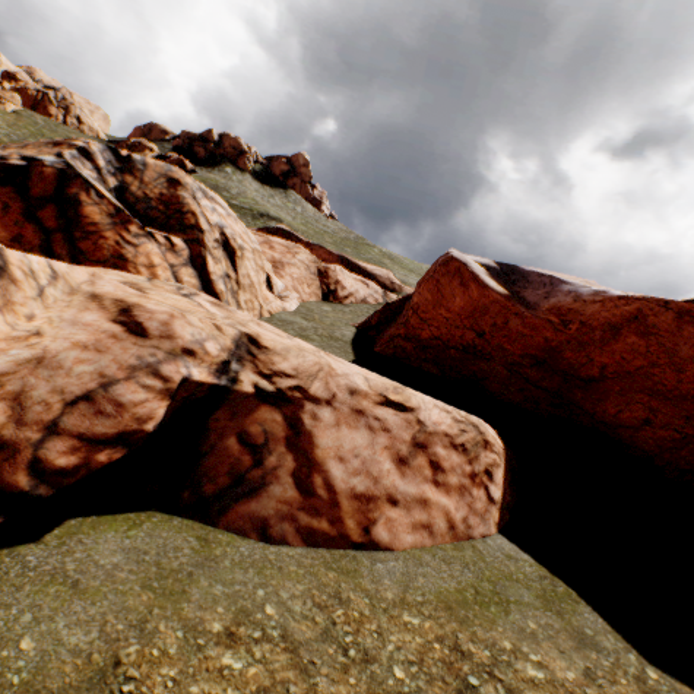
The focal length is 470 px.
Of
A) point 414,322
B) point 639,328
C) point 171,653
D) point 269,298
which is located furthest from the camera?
point 269,298

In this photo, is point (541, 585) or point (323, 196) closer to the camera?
point (541, 585)

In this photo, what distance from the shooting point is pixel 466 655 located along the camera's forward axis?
708cm

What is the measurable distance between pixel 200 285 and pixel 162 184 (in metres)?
4.99

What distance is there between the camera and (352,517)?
30.4 feet

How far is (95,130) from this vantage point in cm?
7390

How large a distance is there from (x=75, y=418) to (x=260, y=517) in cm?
353

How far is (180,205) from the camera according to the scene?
21071mm

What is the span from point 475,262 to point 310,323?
9.14 meters

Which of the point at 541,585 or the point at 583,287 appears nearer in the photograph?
the point at 541,585

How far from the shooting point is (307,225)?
62.4 meters

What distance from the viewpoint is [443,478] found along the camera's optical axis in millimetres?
10688

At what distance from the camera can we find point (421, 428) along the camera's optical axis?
11.2 meters

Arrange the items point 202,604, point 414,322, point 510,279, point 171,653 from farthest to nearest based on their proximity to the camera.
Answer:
point 414,322
point 510,279
point 202,604
point 171,653

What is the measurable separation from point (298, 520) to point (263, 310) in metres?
16.4

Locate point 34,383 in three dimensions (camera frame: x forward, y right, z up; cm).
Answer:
(741, -463, -57)

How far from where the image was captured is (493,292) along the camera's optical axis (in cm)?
1861

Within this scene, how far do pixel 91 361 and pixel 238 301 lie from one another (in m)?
14.6

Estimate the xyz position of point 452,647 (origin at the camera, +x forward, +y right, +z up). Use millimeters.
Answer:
(7163, 1713, -4868)

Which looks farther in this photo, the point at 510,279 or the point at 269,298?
the point at 269,298

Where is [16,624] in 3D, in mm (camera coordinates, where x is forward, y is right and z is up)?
(5838, -3959, -3368)

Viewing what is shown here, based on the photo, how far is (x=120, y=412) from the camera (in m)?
8.02

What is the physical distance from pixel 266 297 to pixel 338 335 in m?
4.46
